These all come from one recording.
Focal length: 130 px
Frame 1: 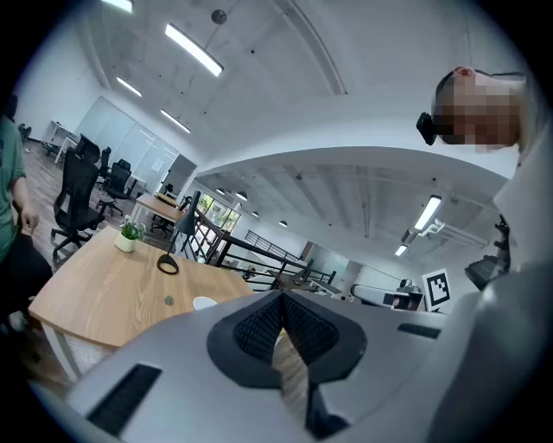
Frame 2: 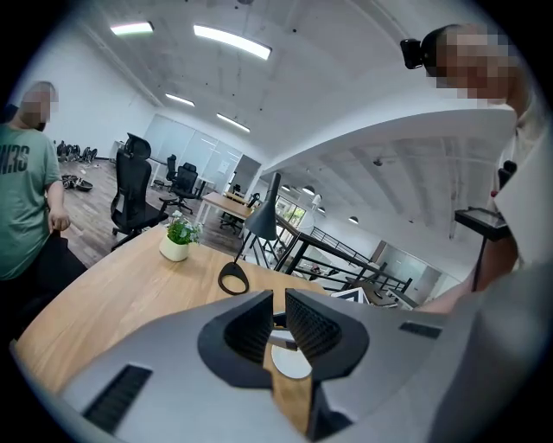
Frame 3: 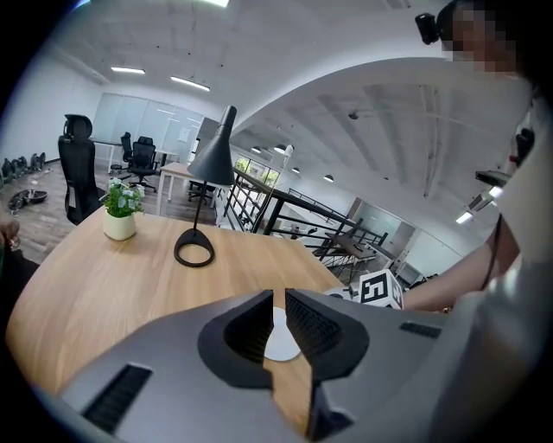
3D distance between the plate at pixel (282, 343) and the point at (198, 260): 0.36 m
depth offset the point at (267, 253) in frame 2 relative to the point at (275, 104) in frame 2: -0.94 m
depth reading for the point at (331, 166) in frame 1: 2.87 m
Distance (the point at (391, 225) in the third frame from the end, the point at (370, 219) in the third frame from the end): 0.73 m
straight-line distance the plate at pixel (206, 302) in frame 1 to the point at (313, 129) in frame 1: 1.93 m
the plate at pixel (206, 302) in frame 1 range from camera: 0.59 m
